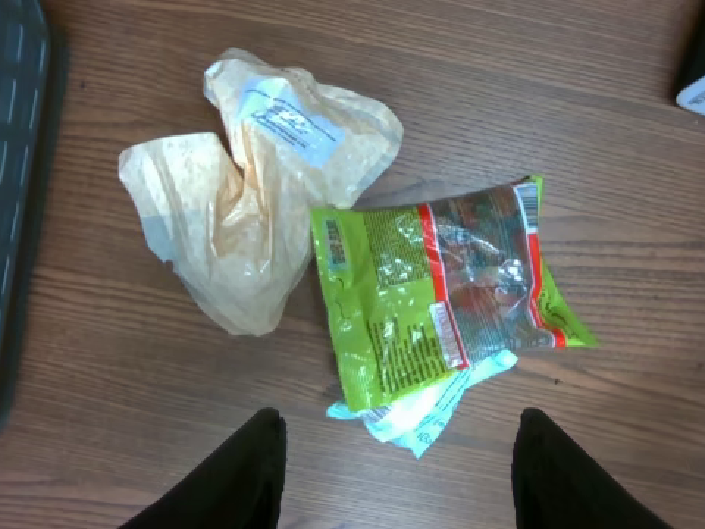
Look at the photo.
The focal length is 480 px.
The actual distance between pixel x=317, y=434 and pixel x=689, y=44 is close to 42.4 centimetres.
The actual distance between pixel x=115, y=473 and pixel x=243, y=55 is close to 33.6 centimetres.
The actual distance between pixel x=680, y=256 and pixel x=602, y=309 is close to 7.6 centimetres.
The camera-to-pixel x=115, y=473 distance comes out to 39.5 centimetres.
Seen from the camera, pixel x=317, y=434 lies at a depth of 38.5 centimetres.
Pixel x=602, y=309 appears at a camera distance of 36.6 centimetres.
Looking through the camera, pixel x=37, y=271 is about 38.3 centimetres away.
